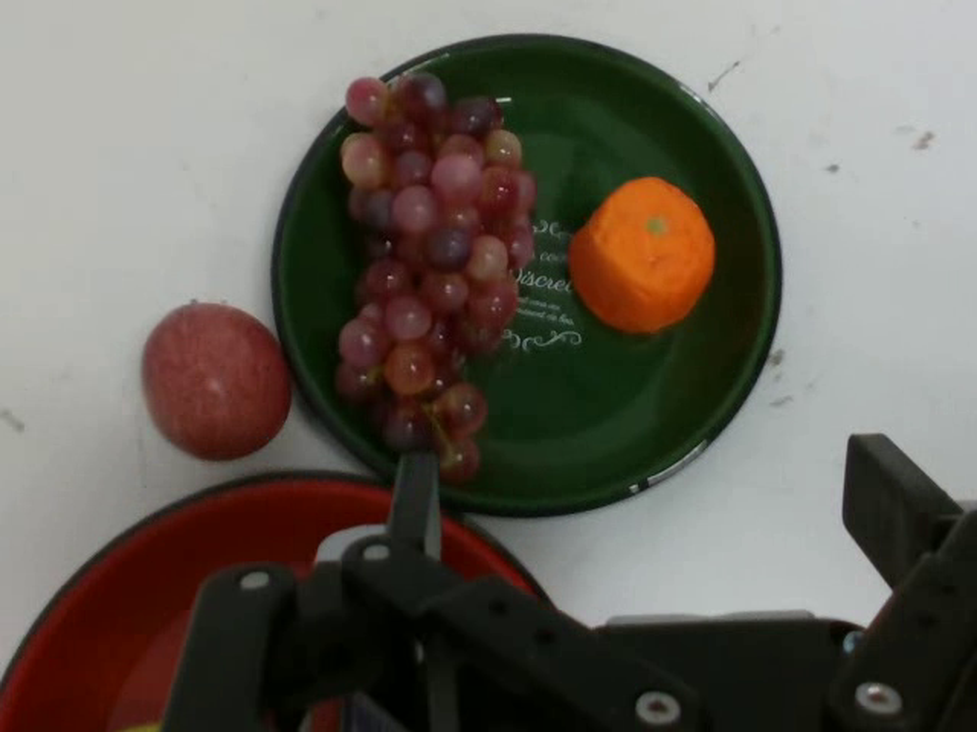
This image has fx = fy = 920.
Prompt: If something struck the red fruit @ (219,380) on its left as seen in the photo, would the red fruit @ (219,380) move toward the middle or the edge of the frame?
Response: the middle

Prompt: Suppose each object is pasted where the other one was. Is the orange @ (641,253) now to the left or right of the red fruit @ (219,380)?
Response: left

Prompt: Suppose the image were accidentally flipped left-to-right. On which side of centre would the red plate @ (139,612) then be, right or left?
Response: right

